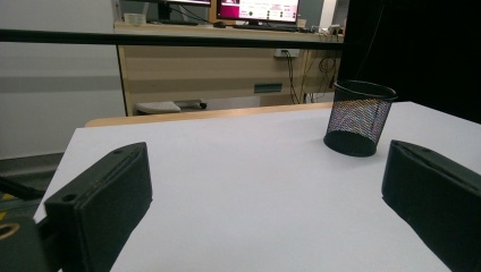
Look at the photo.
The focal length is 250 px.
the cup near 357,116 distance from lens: 35.3 cm.
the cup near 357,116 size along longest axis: 12.7 cm.
